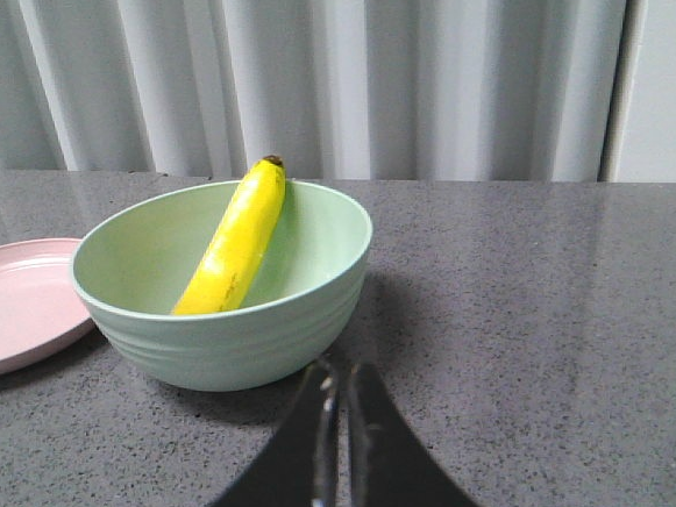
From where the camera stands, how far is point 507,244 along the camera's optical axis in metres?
0.542

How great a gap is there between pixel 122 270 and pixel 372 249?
0.775ft

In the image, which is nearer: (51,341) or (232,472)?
(232,472)

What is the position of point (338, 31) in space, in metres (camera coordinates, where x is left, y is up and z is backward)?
(0.000, 0.257, -0.660)

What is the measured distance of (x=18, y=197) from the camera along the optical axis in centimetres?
74.1

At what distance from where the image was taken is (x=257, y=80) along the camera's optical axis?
0.702m

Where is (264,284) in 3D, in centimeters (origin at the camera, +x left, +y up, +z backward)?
(6.0, -2.5, -46.5)

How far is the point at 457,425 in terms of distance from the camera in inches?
13.60

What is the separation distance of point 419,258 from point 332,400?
442 mm

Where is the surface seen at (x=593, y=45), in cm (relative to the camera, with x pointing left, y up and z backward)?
(-26.5, 21.5, -59.4)

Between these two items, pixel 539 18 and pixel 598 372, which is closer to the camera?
pixel 598 372

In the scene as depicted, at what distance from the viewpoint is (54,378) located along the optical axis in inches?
16.08

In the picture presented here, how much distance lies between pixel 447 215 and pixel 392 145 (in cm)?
15.2

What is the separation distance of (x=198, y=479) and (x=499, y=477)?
0.544 ft

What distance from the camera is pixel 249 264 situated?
16.78 inches

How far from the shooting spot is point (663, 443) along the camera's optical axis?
324mm

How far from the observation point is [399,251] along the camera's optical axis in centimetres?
54.5

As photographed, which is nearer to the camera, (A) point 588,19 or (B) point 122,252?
(B) point 122,252

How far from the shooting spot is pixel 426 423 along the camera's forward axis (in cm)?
34.8

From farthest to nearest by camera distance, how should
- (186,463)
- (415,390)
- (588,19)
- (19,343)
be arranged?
(588,19)
(19,343)
(415,390)
(186,463)

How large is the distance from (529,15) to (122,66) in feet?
1.659

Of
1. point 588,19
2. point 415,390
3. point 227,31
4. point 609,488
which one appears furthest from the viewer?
point 227,31

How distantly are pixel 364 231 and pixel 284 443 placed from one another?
0.983 ft
